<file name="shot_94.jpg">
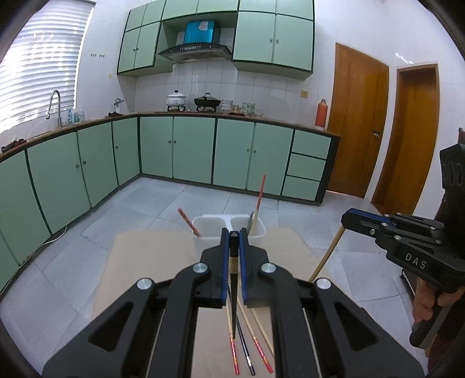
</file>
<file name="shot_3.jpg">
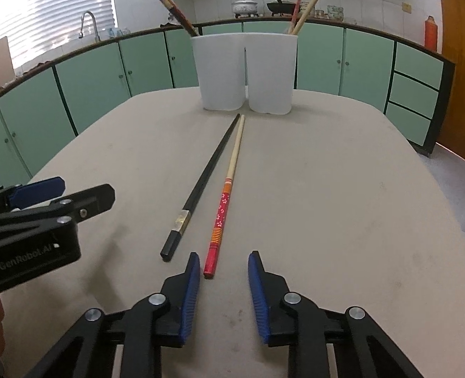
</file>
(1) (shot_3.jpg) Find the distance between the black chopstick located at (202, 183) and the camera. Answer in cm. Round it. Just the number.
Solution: 18
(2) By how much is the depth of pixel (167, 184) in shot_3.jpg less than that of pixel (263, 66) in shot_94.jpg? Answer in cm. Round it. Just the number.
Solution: 123
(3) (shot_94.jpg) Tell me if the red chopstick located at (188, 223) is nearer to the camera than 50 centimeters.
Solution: yes
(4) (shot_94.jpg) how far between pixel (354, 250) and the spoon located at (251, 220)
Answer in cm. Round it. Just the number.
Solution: 130
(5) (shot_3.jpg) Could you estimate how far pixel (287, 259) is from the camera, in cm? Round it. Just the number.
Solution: 13
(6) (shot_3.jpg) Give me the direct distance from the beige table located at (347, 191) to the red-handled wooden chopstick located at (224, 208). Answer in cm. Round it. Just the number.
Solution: 11
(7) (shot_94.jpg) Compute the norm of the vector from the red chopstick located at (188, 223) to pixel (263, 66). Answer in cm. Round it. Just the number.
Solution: 175
